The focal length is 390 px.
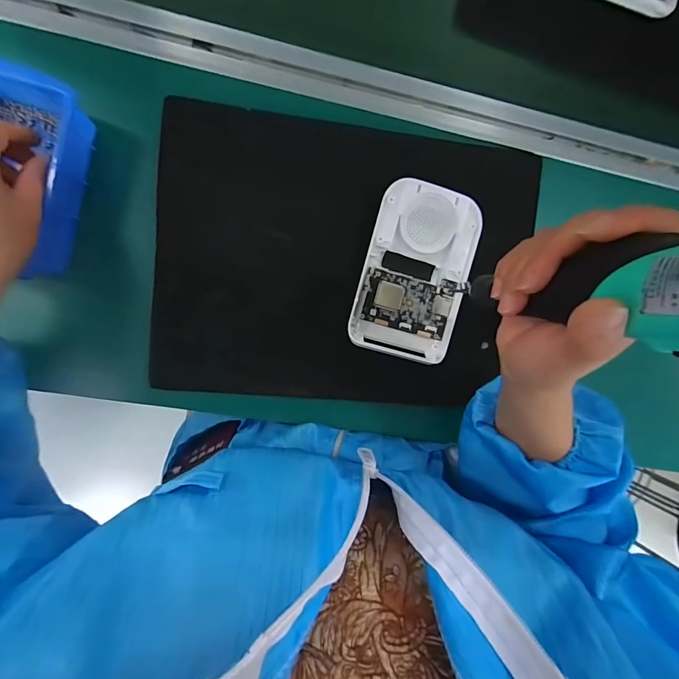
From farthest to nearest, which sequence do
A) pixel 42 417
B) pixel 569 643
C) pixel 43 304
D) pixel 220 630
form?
pixel 42 417
pixel 43 304
pixel 569 643
pixel 220 630

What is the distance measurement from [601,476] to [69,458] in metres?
0.638

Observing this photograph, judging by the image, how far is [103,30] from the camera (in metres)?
0.331

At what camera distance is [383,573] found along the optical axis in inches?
8.23

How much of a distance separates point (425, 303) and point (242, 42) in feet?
0.959

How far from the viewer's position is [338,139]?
36.1 centimetres

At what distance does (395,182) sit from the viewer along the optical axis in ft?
1.124

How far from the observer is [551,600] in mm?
220

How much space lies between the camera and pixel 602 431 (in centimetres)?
29.6

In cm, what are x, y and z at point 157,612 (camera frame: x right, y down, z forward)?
(-7.8, 11.7, 16.7)

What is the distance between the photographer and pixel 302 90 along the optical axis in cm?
35.9

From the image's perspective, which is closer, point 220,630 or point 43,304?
point 220,630

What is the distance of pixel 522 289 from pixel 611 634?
0.187 meters

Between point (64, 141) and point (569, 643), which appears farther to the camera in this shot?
point (64, 141)

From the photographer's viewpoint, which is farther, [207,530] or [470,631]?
[207,530]

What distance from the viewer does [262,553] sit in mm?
198

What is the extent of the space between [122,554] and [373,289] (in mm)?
262

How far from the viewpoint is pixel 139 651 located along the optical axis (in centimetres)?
15.4

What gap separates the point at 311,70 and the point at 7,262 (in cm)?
29.9

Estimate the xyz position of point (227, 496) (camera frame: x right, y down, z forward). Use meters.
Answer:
(-0.064, 0.089, 0.221)

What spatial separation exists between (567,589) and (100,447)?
23.72 inches

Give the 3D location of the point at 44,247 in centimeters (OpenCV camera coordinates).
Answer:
(-22.4, -7.0, 29.7)

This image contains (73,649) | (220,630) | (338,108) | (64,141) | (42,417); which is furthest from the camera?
(42,417)
